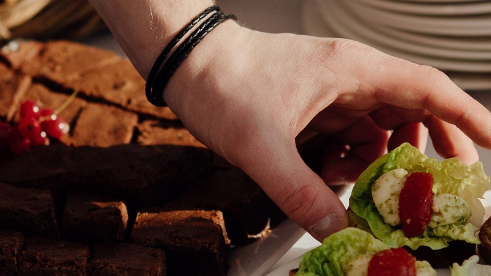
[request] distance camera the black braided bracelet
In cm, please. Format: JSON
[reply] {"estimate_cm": 70.4}
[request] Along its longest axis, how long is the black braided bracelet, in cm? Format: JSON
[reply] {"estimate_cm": 6.2}
